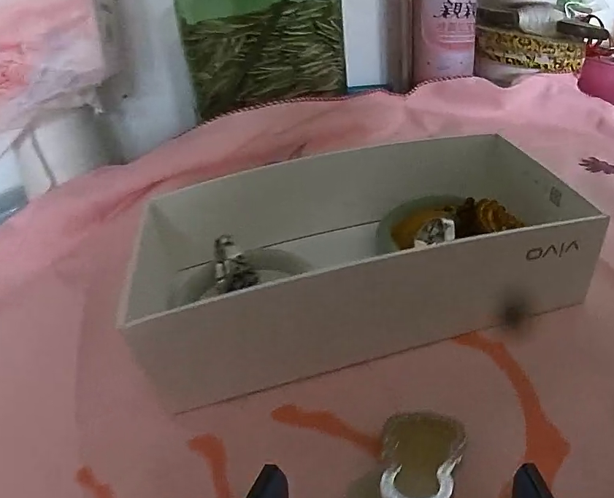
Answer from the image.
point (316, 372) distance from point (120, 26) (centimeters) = 33.2
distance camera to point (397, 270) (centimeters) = 14.3
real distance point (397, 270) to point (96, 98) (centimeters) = 25.1
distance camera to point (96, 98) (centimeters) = 27.7
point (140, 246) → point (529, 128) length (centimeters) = 31.3
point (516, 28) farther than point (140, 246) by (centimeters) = 16.7
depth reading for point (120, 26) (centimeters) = 32.2
